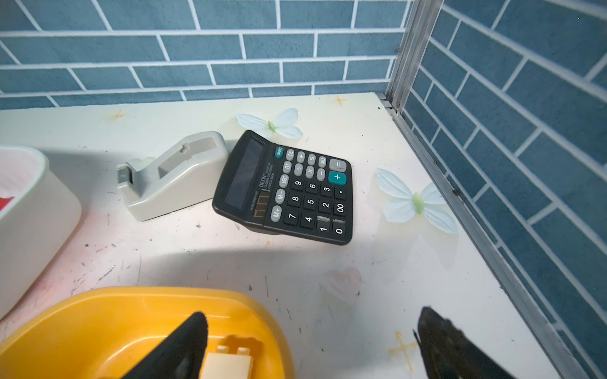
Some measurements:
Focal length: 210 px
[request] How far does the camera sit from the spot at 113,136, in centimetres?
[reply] 31.9 cm.
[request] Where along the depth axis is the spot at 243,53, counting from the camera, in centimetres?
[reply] 37.3 cm.
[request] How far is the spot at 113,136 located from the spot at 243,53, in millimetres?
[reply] 238 mm.
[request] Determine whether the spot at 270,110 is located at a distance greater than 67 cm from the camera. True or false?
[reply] False.
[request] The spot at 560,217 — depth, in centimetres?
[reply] 22.5 cm.
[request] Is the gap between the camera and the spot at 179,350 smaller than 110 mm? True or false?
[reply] True.
